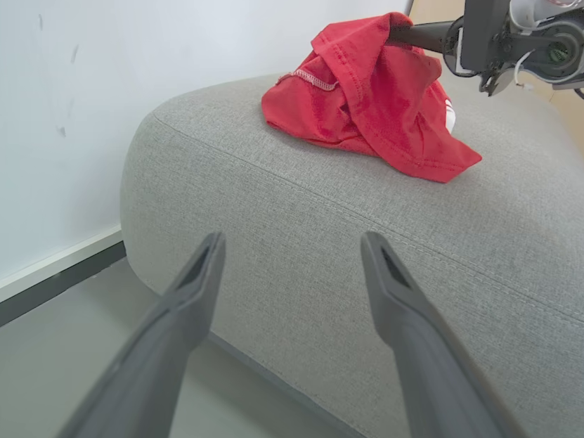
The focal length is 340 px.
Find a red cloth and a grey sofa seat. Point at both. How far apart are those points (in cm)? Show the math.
Red cloth: pixel (360, 102), depth ≈ 30.8 cm
Grey sofa seat: pixel (503, 236), depth ≈ 27.3 cm
Difference across the image ≈ 16.4 cm
Depth difference = 30.8 − 27.3 = 3.5 cm
Distance = √(difference across the image² + depth difference²) = √(16.4² + 3.5²) = 16.8 cm
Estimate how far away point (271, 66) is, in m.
0.75
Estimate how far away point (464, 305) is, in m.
0.26
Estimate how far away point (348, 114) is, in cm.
30.8
